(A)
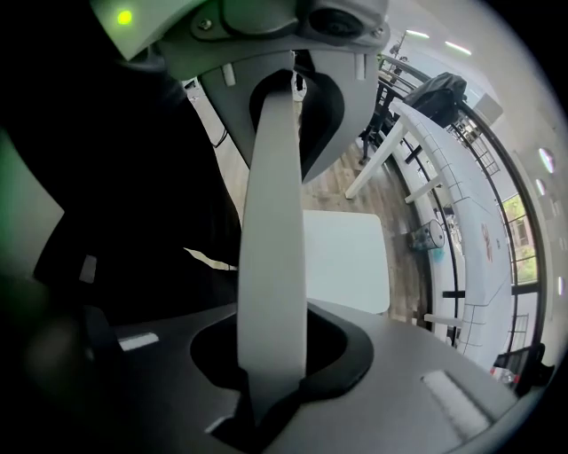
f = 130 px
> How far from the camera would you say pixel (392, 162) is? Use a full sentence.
Pixel (392, 162) has a depth from the camera of 1.202 metres.
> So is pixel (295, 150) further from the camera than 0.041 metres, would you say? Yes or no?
Yes.
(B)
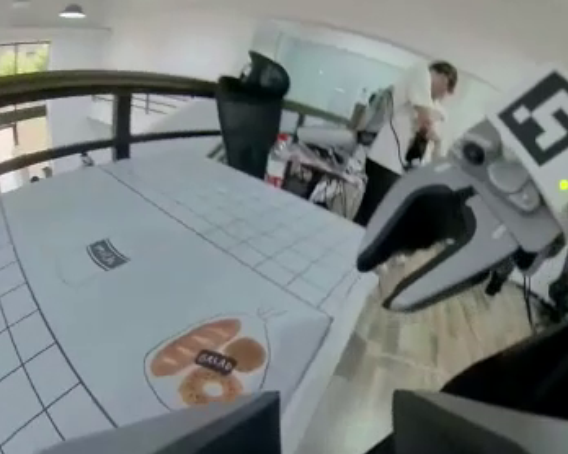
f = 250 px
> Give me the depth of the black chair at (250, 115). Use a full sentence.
The image puts the black chair at (250, 115) at a depth of 1.085 metres.
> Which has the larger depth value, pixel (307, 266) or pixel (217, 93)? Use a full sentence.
Between pixel (217, 93) and pixel (307, 266), the one that lies farther from the camera is pixel (217, 93).
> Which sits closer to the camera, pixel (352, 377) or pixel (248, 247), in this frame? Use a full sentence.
In the comparison between pixel (352, 377) and pixel (248, 247), the closer to the camera is pixel (248, 247).
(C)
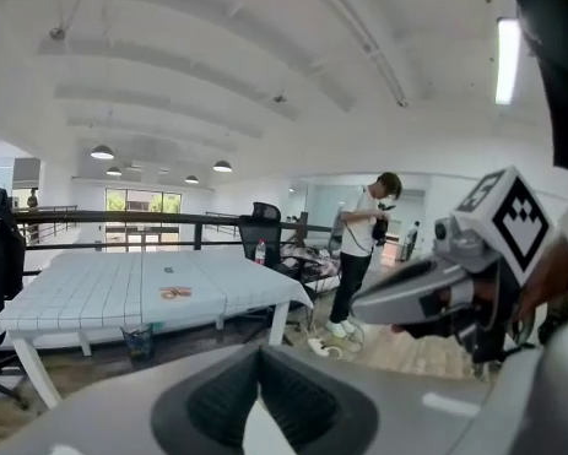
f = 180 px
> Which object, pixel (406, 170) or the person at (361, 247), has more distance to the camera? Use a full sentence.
Measured from the camera, the farther of pixel (406, 170) and the person at (361, 247) is pixel (406, 170).
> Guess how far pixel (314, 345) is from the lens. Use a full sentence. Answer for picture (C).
The distance from the camera to pixel (314, 345) comes out to 1.403 metres.
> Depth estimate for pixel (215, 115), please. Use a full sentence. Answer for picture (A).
Along the camera's viewing axis, pixel (215, 115) is 1.265 metres out.
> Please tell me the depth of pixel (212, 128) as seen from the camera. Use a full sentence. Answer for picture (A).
The distance from the camera to pixel (212, 128) is 1.184 metres.
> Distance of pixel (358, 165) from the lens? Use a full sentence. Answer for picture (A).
Measured from the camera, pixel (358, 165) is 1.128 metres away.
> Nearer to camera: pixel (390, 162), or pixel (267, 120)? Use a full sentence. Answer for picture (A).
Depth-wise, of pixel (390, 162) and pixel (267, 120), the nearer is pixel (267, 120).
